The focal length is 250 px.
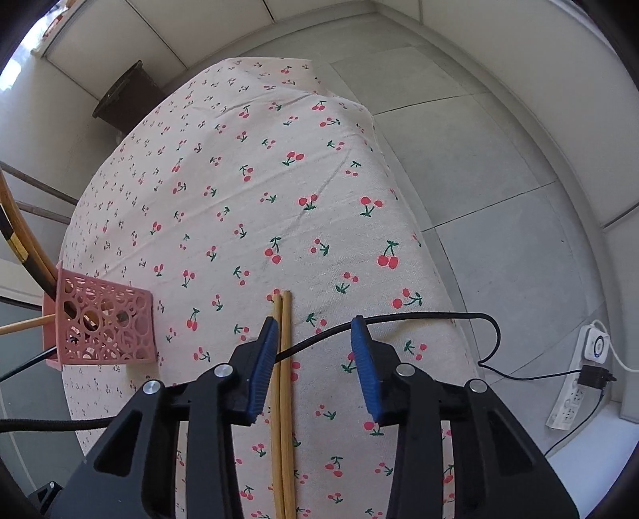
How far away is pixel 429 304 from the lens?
0.440 ft

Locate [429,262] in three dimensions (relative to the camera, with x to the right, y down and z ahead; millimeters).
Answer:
(74, -1, 148)

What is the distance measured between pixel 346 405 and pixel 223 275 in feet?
0.413

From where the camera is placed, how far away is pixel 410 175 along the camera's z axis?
0.434 m

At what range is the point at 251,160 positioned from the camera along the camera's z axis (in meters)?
0.196

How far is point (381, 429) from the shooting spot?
0.123 metres

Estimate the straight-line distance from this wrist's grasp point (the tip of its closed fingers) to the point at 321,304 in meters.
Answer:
0.025

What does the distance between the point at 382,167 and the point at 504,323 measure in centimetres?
36.2

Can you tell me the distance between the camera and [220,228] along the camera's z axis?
0.614 feet

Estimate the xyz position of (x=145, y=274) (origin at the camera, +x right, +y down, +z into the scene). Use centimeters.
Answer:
(-17.1, 1.1, 20.5)

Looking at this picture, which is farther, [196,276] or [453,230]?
[453,230]

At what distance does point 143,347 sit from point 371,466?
20.4 cm

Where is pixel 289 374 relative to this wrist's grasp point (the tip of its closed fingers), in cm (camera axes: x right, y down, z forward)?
(-1.8, 3.4, 1.8)

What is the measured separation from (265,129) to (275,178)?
0.064m

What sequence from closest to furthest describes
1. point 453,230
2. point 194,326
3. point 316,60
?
point 194,326, point 453,230, point 316,60

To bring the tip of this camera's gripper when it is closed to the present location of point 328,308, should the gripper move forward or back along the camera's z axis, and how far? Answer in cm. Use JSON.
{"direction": "forward", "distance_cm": 2.1}

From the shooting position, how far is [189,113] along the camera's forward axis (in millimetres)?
241

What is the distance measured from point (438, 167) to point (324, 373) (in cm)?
45.0

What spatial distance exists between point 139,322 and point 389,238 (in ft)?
0.709

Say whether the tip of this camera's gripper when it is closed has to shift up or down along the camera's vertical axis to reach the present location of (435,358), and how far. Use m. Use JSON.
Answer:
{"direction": "down", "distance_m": 0.019}

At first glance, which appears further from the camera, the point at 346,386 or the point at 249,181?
the point at 249,181

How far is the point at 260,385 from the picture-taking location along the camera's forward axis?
3.02 inches

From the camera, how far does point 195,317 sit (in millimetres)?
176

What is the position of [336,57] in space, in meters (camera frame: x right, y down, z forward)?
(0.068, -0.662, 0.582)

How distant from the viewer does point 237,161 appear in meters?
0.200

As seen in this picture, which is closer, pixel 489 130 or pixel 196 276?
pixel 196 276

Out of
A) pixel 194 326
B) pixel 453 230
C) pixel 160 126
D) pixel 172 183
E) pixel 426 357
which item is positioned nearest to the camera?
pixel 426 357
